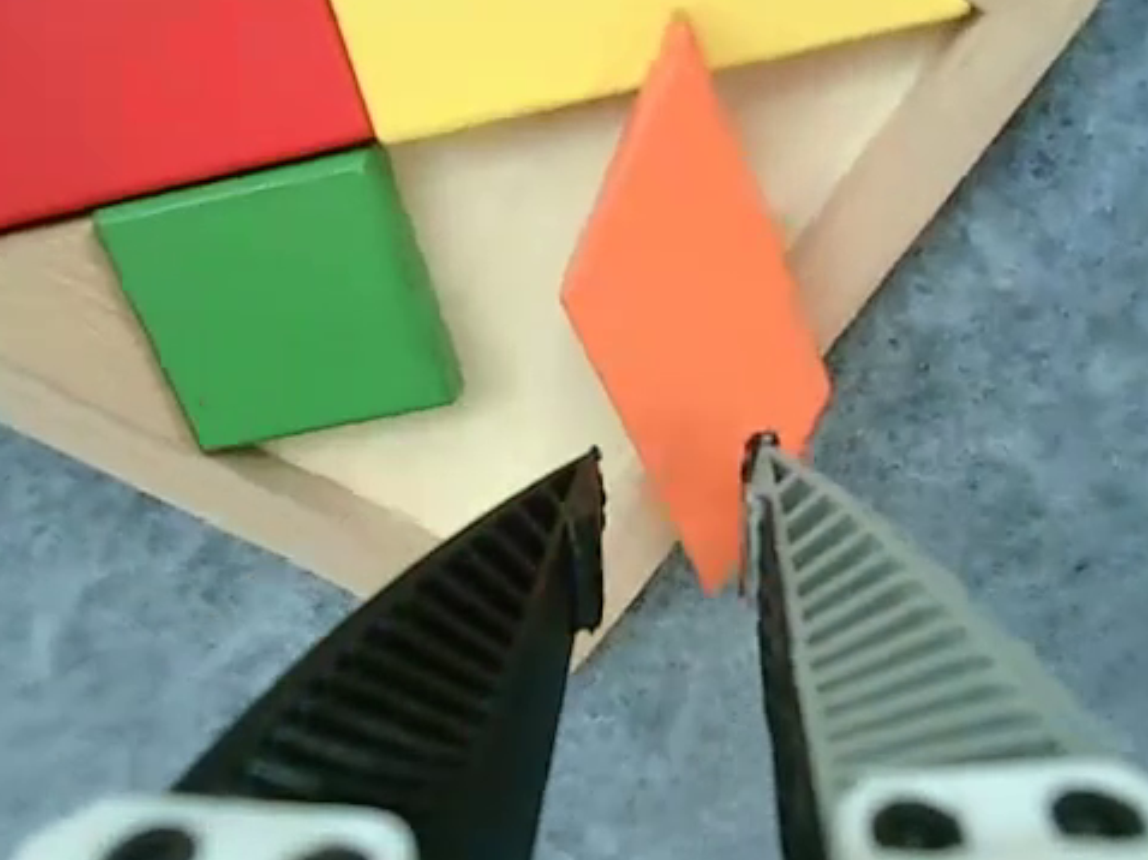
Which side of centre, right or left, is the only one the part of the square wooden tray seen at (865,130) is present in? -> right
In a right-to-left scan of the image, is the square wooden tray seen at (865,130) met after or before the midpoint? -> before
